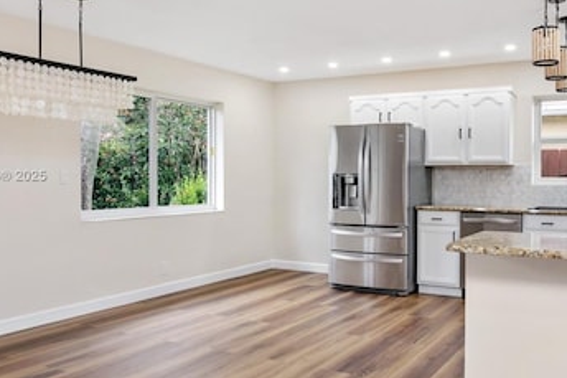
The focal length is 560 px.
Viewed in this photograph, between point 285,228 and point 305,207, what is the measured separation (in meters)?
0.41

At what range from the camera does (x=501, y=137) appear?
5.55 m

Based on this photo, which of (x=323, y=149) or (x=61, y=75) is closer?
(x=61, y=75)

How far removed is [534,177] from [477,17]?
2.28 metres

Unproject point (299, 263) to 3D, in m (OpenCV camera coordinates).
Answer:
(0.22, 0.94, 7.19)

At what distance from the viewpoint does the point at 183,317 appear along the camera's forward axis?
4949mm

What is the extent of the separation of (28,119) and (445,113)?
12.9 feet

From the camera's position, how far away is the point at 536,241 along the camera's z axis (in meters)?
2.49

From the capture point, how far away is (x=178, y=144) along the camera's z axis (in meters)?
6.30

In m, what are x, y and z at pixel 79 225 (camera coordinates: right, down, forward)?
(-1.73, 0.31, 5.14)

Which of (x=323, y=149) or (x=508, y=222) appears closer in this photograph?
(x=508, y=222)

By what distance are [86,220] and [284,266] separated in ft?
9.21

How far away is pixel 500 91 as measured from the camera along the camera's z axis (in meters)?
5.54

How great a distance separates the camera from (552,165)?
563 centimetres

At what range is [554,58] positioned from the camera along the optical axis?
9.21 ft

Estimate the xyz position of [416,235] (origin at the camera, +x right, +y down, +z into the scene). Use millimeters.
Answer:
(1410, 487, 5784)

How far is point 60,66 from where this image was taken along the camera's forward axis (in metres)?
4.00

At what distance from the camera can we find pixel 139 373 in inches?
143

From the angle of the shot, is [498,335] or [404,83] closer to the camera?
[498,335]

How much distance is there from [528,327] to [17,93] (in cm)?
337

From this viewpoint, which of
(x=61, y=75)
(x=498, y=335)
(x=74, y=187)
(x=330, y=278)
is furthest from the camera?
(x=330, y=278)

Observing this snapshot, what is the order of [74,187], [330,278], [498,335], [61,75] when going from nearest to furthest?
[498,335] → [61,75] → [74,187] → [330,278]

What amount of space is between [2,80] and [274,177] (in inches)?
159
